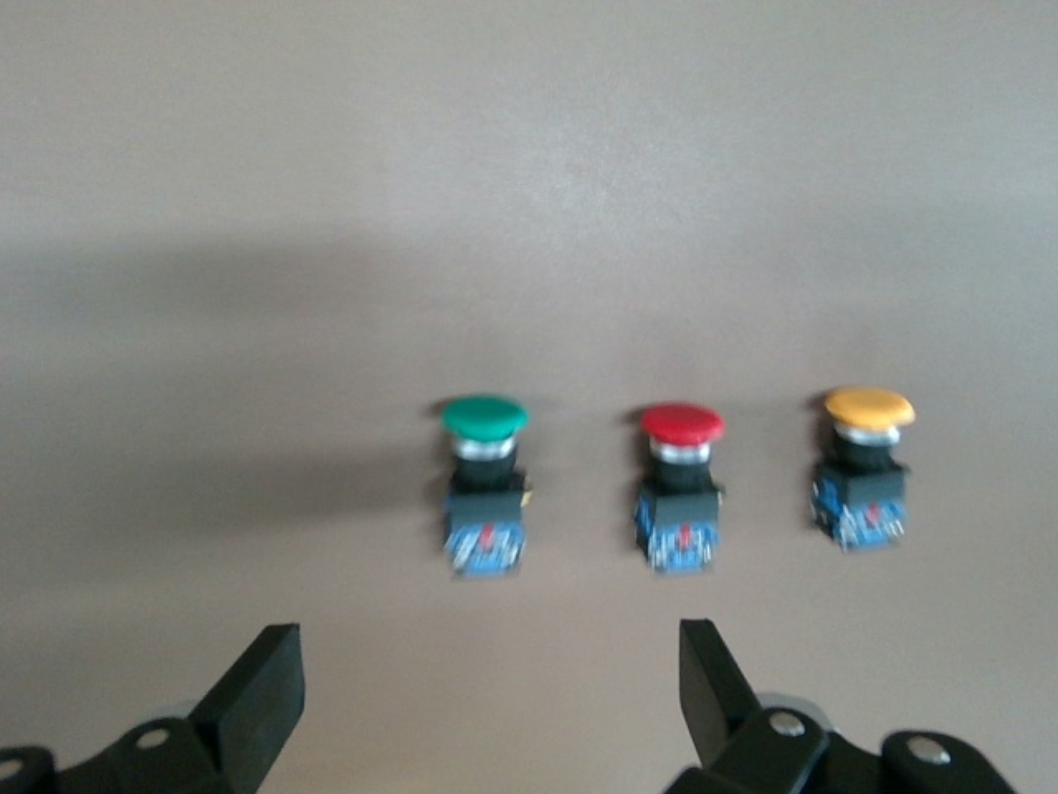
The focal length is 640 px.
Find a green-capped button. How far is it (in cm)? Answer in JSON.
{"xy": [483, 417], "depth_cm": 27.9}
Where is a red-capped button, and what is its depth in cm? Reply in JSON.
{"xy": [673, 422], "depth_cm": 29.9}
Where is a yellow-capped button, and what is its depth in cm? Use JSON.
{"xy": [865, 409], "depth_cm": 30.9}
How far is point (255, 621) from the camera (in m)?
0.309
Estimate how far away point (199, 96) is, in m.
0.247
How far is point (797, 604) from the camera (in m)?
0.362
